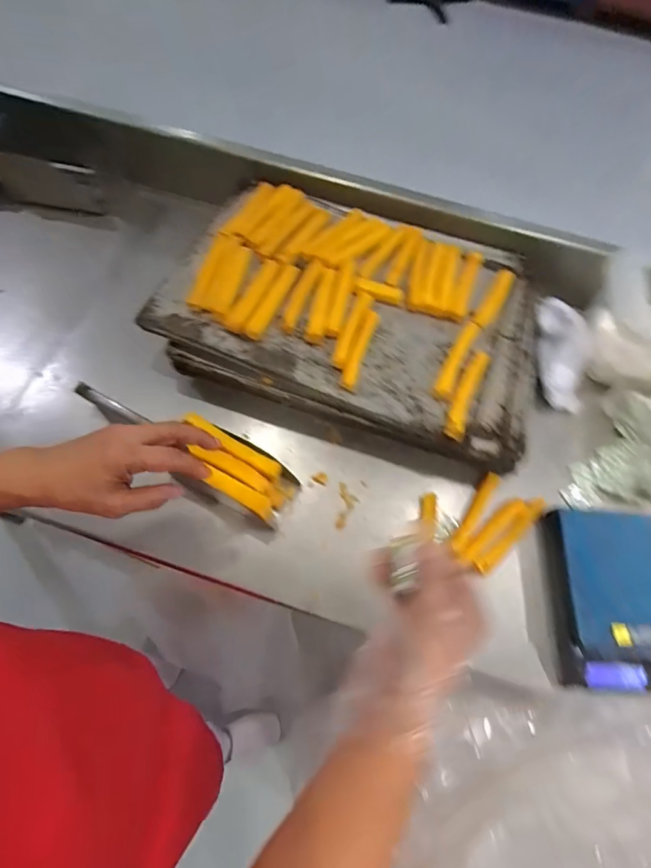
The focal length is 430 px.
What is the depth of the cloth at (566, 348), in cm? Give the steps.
Edge pixels: (562, 301), (562, 412)
Actual size ≈ 15.7 cm
Size in pixels = 412 − 301 = 111 px
Distance = focal length × actual size ÷ size in pixels = 430 × 15.7 ÷ 111 = 60.8 cm
